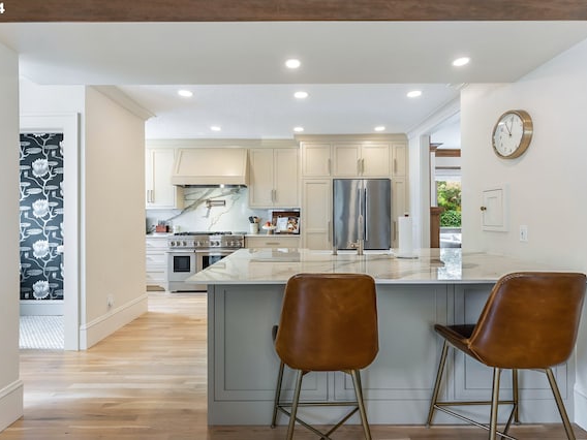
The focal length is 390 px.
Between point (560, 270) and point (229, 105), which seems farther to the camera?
point (229, 105)

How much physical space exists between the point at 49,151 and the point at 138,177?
100cm

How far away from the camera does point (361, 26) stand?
6.22ft

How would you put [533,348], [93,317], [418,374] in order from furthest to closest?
[93,317] > [418,374] > [533,348]

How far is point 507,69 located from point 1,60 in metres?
2.94

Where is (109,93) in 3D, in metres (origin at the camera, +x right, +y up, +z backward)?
(-1.72, 1.18, -3.60)

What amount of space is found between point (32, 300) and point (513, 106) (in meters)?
5.14

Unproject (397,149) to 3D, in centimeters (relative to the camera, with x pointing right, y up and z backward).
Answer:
(151, 103, -570)

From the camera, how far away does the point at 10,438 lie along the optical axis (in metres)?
2.00

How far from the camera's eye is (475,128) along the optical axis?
322cm

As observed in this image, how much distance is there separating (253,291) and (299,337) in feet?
1.77

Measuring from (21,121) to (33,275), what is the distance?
2072 millimetres

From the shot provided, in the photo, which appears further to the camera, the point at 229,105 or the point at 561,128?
the point at 229,105

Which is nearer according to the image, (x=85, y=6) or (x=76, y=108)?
(x=85, y=6)

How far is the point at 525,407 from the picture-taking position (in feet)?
7.16

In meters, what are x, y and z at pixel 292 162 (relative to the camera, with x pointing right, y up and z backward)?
(-0.01, 0.89, -6.07)

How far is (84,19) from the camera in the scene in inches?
72.1

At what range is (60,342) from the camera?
3.51 metres

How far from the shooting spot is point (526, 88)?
8.42 feet

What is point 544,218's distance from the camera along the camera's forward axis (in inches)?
95.1

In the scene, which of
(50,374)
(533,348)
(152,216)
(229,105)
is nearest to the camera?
(533,348)

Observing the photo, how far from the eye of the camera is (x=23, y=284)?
4.47 meters

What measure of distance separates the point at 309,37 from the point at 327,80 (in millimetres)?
598
